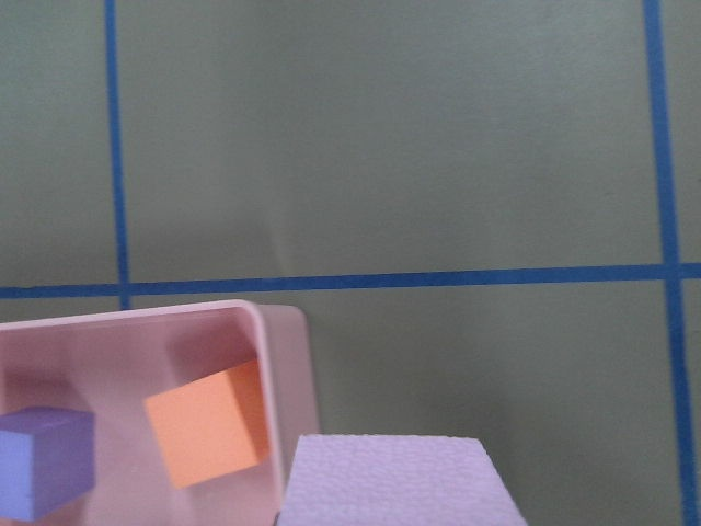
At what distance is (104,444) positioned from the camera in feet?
1.33

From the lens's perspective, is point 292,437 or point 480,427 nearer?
point 292,437

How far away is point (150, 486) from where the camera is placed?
39.6 cm

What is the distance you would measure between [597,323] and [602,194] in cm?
8.4

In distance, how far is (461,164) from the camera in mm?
348

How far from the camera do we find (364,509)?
112 mm

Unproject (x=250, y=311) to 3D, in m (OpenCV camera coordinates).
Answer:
(-0.054, 0.027, 0.270)

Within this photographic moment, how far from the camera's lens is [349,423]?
36.3 cm

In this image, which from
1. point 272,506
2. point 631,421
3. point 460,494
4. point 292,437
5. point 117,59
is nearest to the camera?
point 460,494

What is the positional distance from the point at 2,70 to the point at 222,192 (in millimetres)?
239

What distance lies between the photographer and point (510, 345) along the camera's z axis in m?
0.34

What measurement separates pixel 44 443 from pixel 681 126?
48.1 centimetres

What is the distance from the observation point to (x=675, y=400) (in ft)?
1.04

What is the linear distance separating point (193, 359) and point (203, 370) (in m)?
0.01

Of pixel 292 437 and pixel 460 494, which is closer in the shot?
pixel 460 494

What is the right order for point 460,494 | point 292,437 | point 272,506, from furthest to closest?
point 272,506 > point 292,437 > point 460,494

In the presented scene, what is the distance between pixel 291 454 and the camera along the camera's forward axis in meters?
0.29

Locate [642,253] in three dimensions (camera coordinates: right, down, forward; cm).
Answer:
(18.6, -0.5, 32.2)

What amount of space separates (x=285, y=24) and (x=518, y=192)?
0.21 meters

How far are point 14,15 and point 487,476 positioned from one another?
0.52 meters

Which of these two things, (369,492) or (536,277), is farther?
(536,277)

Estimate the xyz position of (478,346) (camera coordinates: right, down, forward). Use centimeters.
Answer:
(8.7, 5.8, 34.4)

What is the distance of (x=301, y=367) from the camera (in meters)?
0.34
